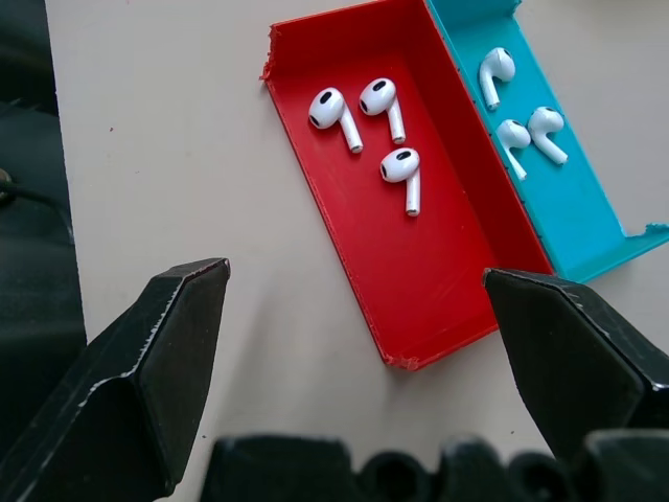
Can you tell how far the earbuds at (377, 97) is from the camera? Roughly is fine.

7in

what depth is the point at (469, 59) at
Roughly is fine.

9in

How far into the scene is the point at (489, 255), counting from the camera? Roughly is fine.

8in

